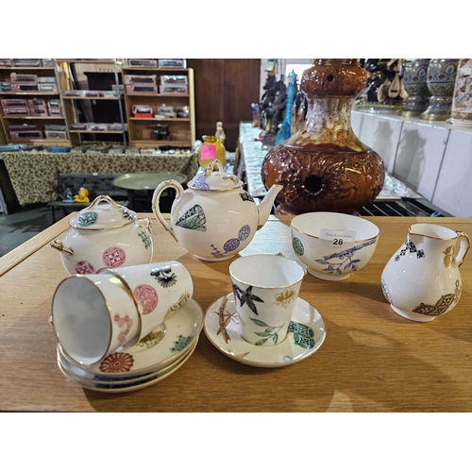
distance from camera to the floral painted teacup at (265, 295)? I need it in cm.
Roughly 40.9 cm from the viewpoint.
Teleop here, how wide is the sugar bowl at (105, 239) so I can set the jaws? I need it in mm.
It's about 118 mm across.
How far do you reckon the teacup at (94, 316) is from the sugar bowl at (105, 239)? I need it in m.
Close to 0.125 m.
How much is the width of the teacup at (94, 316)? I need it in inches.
That'd be about 3.0 in.
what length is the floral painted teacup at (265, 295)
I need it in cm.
It's 8.9 cm long.
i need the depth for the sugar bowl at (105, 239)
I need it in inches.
Estimated at 19.9 in.
